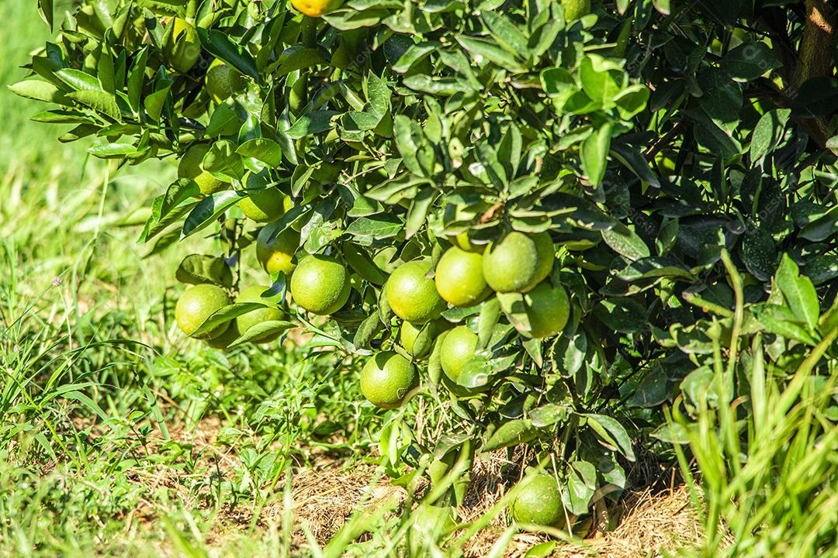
What's the length of the vector from the fruit on low branch at (517, 262) to the yellow orange fruit at (278, 250)?
A. 42 cm
B. 20 cm
Answer: A
Width of the fruit on low branch at (517, 262) please.
A. 1 cm
B. 7 cm
C. 3 cm
D. 2 cm
Answer: B
Can you see whether the green leaf at (652, 270) or the yellow orange fruit at (278, 250) is farther from the camera?
A. the yellow orange fruit
B. the green leaf
Answer: A
